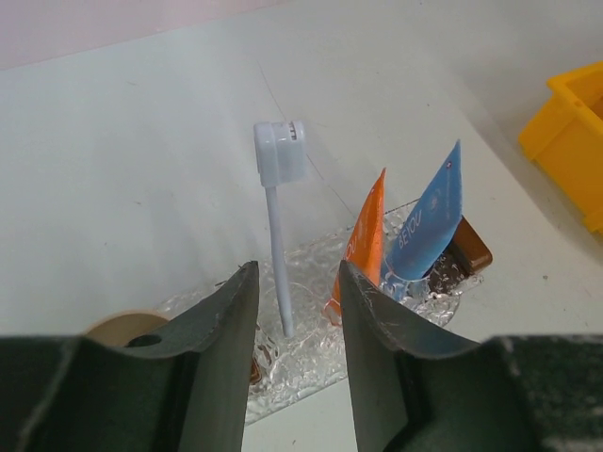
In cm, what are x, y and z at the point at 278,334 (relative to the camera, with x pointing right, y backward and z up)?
(-2.1, -29.5, -8.5)

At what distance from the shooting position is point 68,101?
412 millimetres

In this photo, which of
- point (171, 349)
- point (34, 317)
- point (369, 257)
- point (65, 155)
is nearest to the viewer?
point (171, 349)

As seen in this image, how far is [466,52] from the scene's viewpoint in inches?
18.33

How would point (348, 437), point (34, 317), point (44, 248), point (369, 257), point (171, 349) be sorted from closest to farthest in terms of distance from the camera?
point (171, 349), point (369, 257), point (348, 437), point (34, 317), point (44, 248)

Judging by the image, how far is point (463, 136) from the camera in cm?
40.2

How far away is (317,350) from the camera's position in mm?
289

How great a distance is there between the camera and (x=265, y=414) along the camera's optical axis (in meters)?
0.271

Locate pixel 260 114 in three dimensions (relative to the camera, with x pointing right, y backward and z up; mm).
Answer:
(-49, -410, 128)

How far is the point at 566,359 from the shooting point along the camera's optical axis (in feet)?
0.112

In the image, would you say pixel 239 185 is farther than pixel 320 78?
No

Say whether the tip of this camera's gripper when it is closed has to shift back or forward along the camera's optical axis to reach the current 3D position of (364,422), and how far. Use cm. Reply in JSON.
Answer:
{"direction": "back", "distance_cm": 5.0}

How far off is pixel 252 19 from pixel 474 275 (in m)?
0.430

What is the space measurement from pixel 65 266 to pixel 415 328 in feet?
1.095

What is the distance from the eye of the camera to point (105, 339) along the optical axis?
20.6 centimetres

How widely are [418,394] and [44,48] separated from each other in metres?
0.544

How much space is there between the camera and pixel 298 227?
346 millimetres

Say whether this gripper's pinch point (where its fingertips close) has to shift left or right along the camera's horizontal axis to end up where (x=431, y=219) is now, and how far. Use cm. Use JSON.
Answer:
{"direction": "right", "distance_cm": 7.0}

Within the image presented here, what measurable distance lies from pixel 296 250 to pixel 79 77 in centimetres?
33.8

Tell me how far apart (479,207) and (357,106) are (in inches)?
6.79

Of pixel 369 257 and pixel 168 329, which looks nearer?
pixel 168 329

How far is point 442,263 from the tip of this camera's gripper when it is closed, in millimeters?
149

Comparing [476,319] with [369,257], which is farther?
[476,319]

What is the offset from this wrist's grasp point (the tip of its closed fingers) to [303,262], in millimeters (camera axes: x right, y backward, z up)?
(1, -176, -12)

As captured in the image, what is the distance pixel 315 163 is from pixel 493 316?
218mm

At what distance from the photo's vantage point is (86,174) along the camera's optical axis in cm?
36.7

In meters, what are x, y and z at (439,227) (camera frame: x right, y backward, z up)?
(0.069, -0.187, 0.001)
